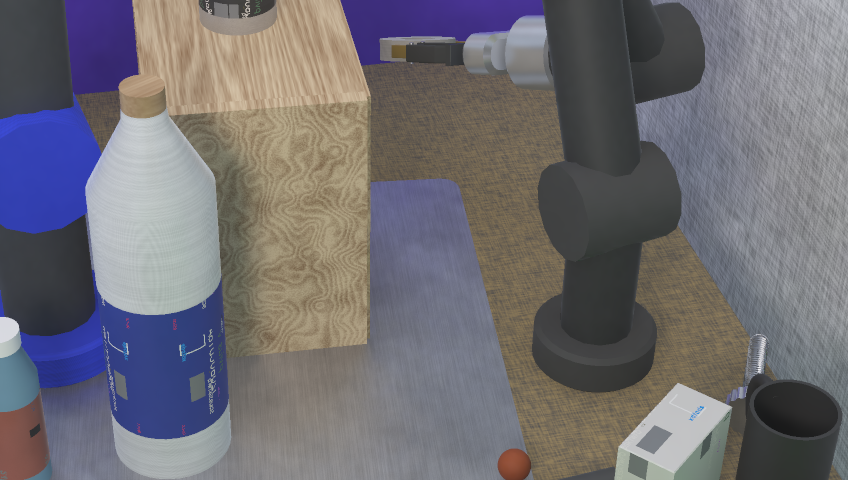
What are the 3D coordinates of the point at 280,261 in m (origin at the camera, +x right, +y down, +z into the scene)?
(-0.113, 0.017, 1.283)

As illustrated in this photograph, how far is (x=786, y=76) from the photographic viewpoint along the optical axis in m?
1.450

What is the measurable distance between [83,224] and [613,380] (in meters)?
0.434

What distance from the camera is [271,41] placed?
50.56 inches

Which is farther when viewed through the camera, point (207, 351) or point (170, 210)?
point (207, 351)

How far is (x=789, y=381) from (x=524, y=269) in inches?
12.51

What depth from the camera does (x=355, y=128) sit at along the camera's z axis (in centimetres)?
122.5

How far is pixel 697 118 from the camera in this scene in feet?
5.460

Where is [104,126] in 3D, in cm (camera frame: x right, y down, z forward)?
(-31.6, -11.2, 161.7)

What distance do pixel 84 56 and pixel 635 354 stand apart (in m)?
0.699

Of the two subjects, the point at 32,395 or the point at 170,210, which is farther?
the point at 32,395

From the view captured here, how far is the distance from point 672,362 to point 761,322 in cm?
26.1

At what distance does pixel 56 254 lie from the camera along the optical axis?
4.107ft

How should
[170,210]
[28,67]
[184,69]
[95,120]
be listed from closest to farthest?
[170,210], [28,67], [184,69], [95,120]

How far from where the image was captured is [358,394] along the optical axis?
1296 millimetres

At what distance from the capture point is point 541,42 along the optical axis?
137.7 centimetres

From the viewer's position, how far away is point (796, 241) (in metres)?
1.472
